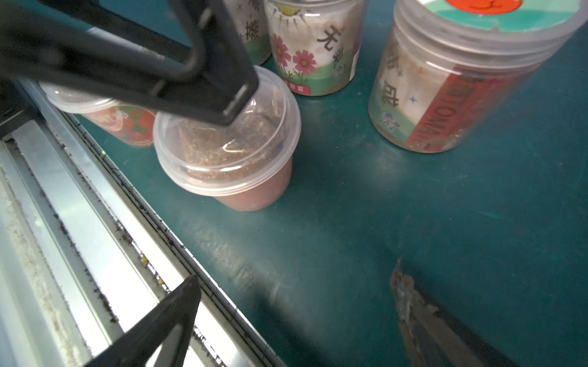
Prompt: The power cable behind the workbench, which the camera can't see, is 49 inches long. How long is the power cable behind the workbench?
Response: The power cable is 49 inches long.

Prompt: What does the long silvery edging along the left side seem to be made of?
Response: Metal, possibly aluminium

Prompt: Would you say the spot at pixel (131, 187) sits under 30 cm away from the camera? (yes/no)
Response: Yes

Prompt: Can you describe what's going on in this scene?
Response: Several small plastic tubs with printed labels and clear lids sit on a dark green surface beside a silvery rail. Black gripper parts reach in from the top left and the bottom of the view.

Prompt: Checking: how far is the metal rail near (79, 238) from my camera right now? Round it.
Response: ~16 cm

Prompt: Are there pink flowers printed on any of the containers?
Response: Yes, on one of them.

